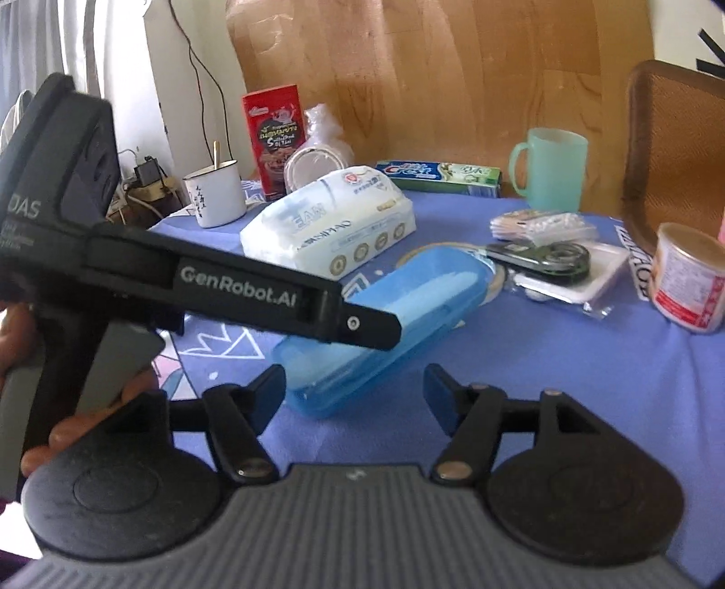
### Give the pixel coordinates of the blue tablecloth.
column 567, row 372

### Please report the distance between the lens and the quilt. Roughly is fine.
No quilt in this image

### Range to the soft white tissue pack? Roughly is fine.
11 in

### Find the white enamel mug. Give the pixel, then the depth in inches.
column 218, row 197, 18 in

